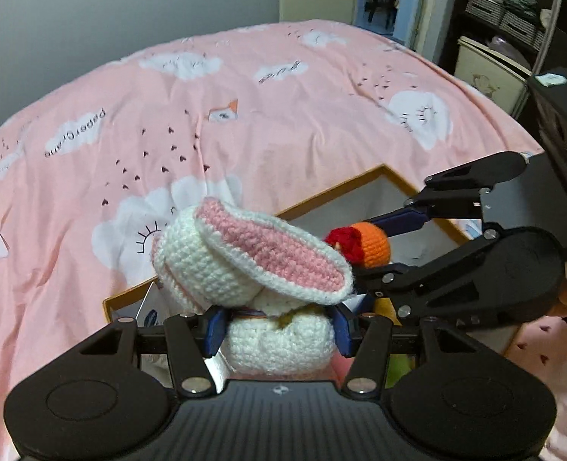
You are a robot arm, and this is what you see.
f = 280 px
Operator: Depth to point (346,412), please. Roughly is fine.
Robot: 0.05m
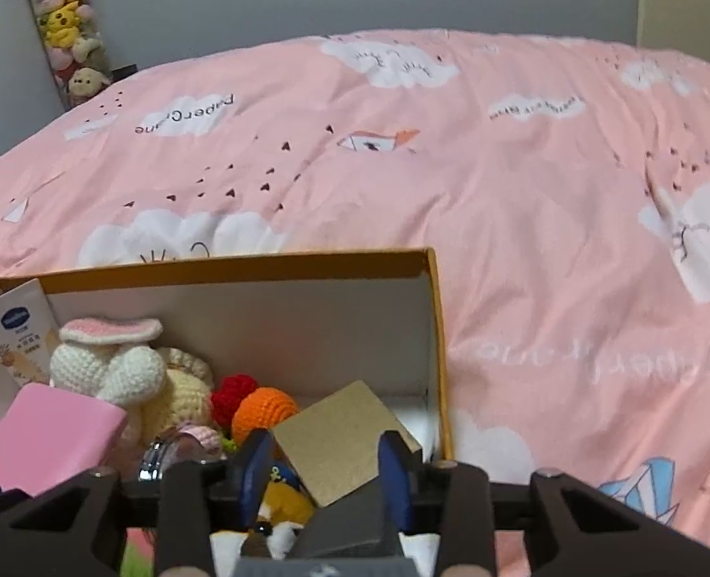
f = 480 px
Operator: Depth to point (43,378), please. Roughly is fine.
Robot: 0.28m
